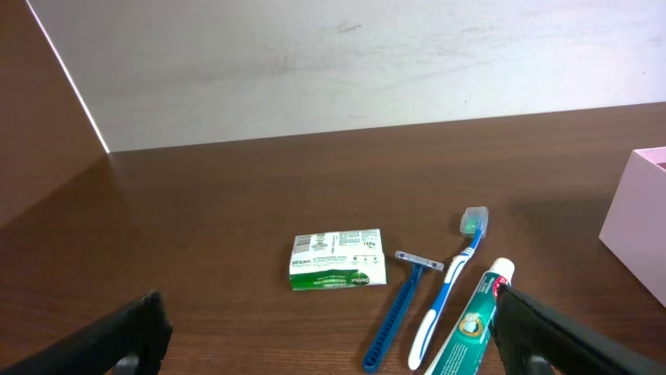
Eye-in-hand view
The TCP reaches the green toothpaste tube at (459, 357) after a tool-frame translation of 3.4 inches to the right, 5.1 inches down and 3.2 inches forward.
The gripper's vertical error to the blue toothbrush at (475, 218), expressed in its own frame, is 4.2 inches down.
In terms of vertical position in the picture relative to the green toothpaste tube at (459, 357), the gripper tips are further up.
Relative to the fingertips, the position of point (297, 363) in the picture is lower.
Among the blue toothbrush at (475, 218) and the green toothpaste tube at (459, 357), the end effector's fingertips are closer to the green toothpaste tube.
